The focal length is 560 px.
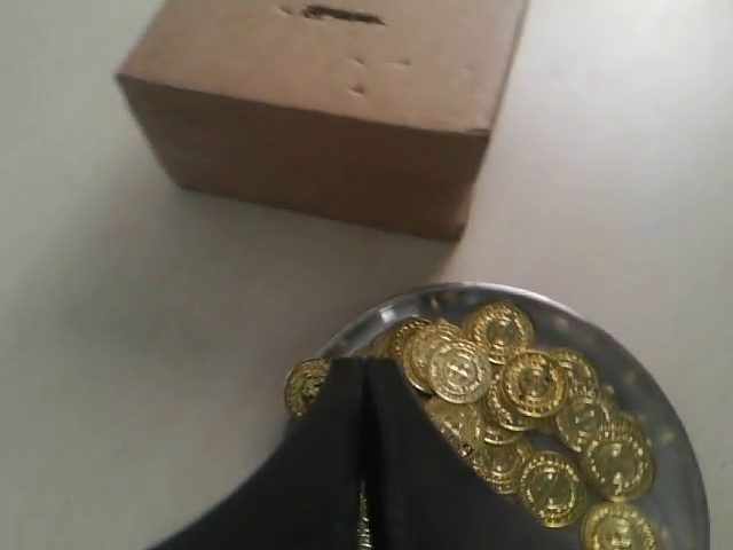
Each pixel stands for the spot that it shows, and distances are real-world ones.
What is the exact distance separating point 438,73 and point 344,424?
222 millimetres

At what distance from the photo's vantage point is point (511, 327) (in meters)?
0.311

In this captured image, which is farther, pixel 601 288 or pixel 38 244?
pixel 38 244

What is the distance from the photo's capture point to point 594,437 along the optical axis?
285 mm

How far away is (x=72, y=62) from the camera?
0.454 metres

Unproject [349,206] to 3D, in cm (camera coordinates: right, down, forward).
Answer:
(-0.9, -2.5, 33.6)

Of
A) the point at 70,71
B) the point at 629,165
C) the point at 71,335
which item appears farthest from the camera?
the point at 70,71

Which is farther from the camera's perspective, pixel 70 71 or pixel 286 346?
pixel 70 71

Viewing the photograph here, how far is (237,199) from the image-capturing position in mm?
365

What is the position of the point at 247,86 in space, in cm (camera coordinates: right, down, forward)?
(-5.8, -8.1, 28.1)

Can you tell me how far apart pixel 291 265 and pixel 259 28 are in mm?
137

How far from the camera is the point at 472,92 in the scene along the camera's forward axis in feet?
0.879

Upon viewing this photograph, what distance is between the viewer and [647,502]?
26.8cm

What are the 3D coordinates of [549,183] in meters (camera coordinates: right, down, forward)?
(0.118, -0.042, 0.362)

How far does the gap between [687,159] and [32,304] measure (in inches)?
16.57

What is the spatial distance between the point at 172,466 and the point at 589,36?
40.0cm

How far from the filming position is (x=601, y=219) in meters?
0.347

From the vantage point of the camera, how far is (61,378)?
0.328 meters

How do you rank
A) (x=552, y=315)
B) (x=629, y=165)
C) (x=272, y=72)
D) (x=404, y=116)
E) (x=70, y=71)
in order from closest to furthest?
1. (x=404, y=116)
2. (x=272, y=72)
3. (x=552, y=315)
4. (x=629, y=165)
5. (x=70, y=71)

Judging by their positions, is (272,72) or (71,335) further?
(71,335)

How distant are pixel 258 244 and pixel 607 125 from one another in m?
0.245

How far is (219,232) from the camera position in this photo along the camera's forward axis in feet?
1.199

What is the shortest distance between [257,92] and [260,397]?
0.533 feet
